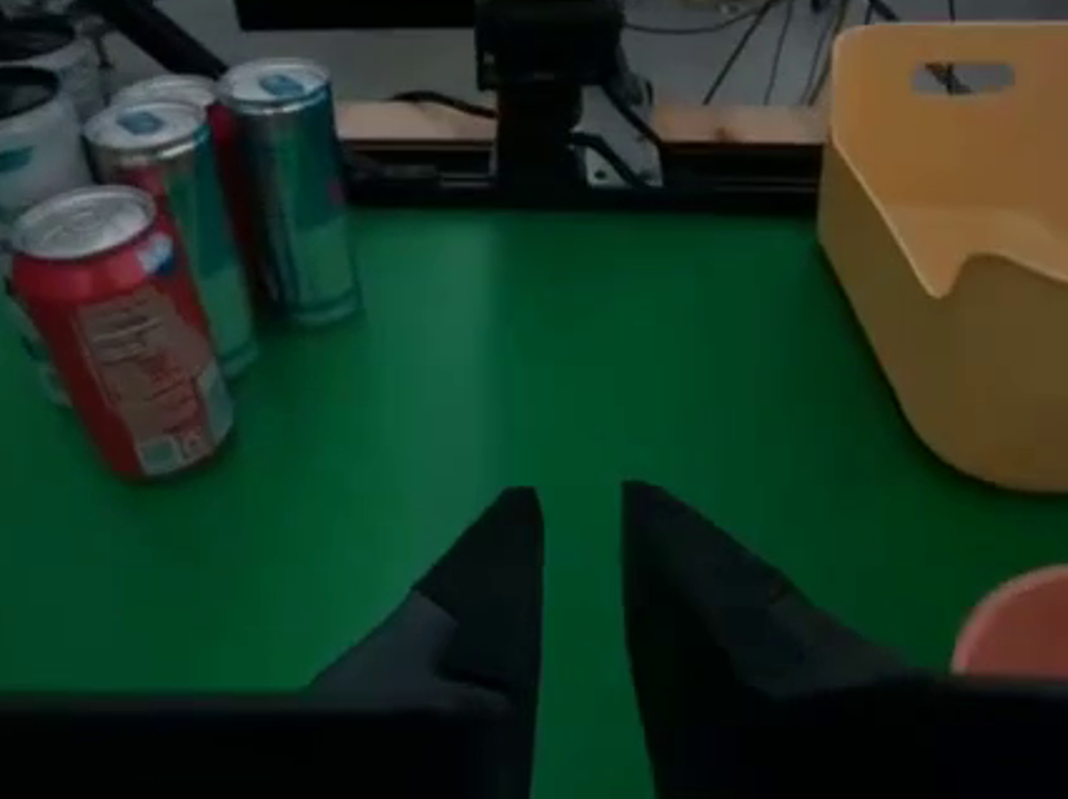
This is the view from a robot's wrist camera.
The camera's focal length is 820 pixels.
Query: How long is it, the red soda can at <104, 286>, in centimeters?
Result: 12.7 centimeters
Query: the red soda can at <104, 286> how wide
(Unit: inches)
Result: 2.4 inches
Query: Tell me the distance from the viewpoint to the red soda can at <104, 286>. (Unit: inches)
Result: 12.1 inches
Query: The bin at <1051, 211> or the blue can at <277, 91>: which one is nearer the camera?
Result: The blue can
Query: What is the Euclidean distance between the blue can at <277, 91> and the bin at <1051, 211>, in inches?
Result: 18.7 inches
